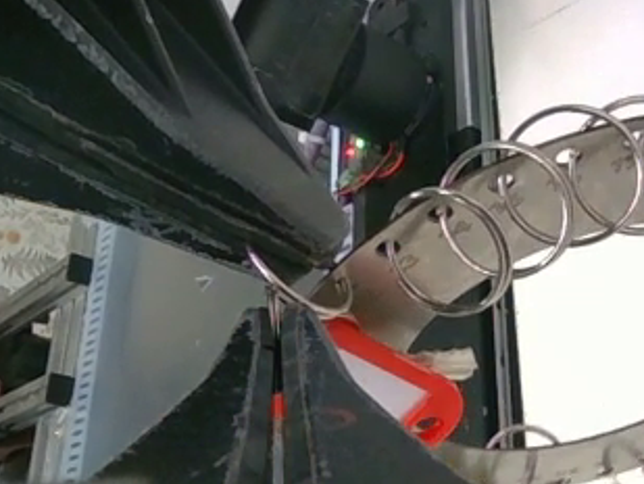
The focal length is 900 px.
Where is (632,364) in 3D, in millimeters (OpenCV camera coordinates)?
(131, 52, 388)

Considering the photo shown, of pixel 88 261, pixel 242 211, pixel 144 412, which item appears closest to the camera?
pixel 242 211

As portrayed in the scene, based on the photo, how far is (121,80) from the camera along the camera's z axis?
131 mm

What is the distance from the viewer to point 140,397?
28.98 inches

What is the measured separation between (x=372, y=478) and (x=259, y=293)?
1.848 feet

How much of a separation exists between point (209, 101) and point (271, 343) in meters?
0.051

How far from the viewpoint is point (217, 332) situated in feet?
2.198

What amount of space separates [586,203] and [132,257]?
0.722m

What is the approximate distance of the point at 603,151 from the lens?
0.148 metres

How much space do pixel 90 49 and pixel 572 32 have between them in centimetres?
39.2

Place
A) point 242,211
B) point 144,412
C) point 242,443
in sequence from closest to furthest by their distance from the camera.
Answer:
point 242,443
point 242,211
point 144,412

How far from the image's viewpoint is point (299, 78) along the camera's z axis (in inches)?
19.58

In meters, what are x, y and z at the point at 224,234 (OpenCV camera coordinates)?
(-0.017, -0.001, 0.152)

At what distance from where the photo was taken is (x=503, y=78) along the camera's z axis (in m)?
0.505

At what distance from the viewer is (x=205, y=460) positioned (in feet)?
0.276

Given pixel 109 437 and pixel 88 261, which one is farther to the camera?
pixel 88 261

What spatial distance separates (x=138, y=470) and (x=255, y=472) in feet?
0.036

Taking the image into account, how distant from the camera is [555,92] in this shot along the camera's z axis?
1.544 feet

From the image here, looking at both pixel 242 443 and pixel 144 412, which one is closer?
pixel 242 443

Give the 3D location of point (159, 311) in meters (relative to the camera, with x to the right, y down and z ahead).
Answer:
(-0.138, 0.059, 0.756)

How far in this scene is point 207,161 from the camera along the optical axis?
143 mm

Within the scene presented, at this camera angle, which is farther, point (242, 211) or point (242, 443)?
point (242, 211)

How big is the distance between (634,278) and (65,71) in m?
0.327
